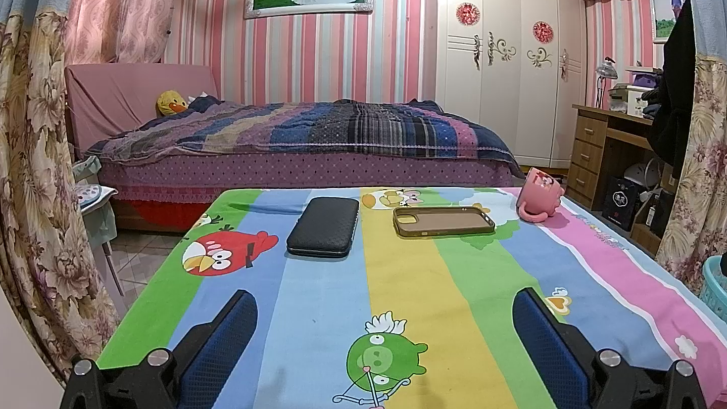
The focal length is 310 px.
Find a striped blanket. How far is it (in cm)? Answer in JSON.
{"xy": [302, 132], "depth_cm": 123.5}
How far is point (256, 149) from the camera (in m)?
1.17
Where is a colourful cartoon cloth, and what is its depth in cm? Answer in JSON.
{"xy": [333, 288], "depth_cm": 31.9}
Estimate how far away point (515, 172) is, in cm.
124.3
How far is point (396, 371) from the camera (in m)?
0.22
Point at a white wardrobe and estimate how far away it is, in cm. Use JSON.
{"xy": [504, 56], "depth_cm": 238.0}
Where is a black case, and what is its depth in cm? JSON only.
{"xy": [324, 226], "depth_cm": 42.0}
